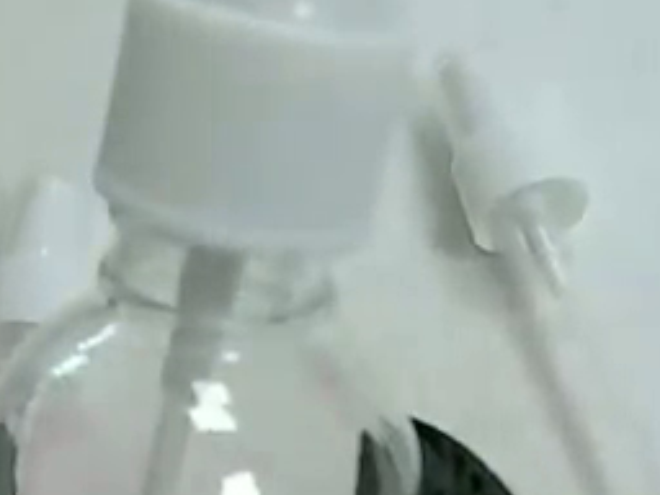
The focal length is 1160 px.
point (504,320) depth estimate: 24.6 cm
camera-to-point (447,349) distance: 24.3 cm
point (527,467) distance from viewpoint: 22.8 cm
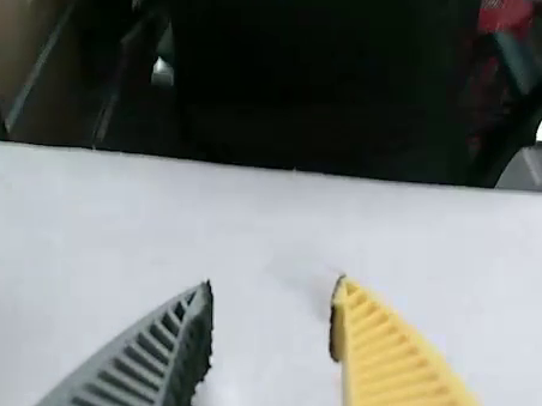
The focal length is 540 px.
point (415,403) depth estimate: 9.0 cm
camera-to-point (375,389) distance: 9.4 cm
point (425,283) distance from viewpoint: 37.5 cm
